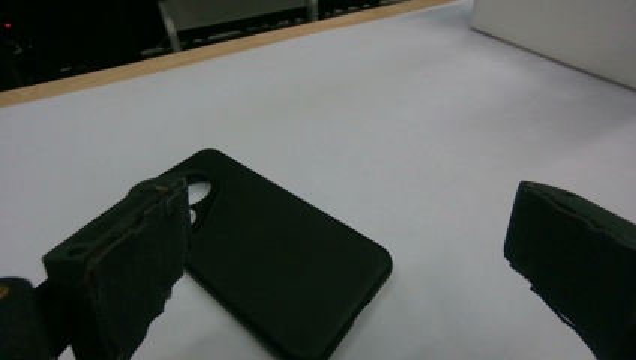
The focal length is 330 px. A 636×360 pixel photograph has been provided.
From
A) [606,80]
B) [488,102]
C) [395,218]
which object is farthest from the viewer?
[606,80]

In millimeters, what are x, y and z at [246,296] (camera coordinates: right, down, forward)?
(-34, 57, 159)

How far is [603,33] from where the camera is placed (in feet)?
1.034

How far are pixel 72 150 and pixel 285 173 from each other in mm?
174

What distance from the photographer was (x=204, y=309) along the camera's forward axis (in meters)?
0.163

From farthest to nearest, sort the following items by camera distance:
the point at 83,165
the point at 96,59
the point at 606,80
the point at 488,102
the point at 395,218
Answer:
the point at 96,59
the point at 606,80
the point at 488,102
the point at 83,165
the point at 395,218

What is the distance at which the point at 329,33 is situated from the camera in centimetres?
43.5

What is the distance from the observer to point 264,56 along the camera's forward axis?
38.4cm

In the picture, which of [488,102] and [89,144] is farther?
[488,102]

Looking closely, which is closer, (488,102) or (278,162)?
(278,162)

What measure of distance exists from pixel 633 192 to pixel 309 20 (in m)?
1.798

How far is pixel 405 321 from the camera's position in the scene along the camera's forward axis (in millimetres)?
158

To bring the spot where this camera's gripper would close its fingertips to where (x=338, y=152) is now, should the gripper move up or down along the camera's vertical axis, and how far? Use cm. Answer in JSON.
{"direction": "up", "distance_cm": 2.8}

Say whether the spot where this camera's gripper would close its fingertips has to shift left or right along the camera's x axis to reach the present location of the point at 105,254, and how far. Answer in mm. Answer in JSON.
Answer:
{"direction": "left", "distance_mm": 48}

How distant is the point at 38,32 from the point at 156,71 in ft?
5.409

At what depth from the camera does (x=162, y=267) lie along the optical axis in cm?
7.5

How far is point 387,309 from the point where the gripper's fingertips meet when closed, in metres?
0.081

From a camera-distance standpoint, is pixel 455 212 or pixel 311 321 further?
pixel 455 212

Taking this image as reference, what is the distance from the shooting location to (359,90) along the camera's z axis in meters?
0.322

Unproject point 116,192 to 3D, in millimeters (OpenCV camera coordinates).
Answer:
(-138, 9, 223)

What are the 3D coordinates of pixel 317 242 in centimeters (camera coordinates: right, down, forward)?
(0.0, 3.5, 18.2)

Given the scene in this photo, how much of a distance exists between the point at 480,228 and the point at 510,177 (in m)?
0.059

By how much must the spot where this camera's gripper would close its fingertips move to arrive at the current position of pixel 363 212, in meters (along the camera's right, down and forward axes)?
(0.020, 0.014, 0.096)

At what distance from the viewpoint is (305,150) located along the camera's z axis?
25.5 cm

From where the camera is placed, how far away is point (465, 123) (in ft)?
0.918

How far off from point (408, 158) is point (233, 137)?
0.142m
